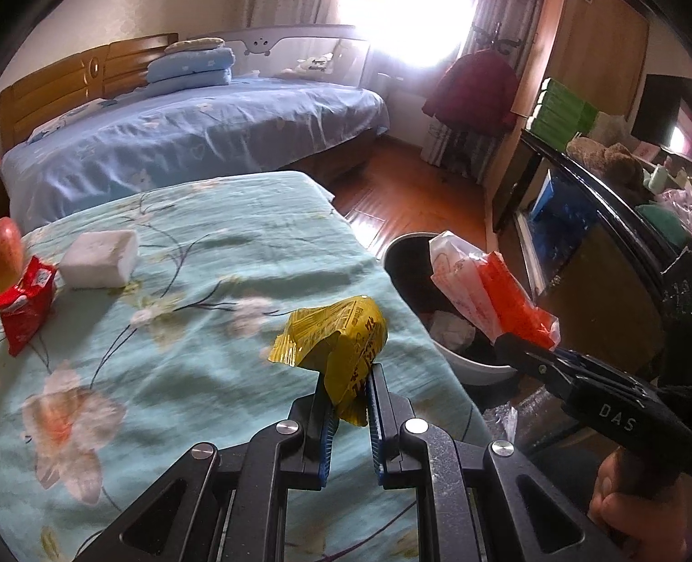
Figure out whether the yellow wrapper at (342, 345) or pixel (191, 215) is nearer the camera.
the yellow wrapper at (342, 345)
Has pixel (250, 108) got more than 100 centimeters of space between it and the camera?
no
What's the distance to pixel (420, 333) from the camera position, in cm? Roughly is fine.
20 centimeters
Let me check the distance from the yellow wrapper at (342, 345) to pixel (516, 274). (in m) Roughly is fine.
0.88 meters
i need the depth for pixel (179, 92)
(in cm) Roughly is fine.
102 centimeters
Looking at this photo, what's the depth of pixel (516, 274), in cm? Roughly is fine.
78 centimeters
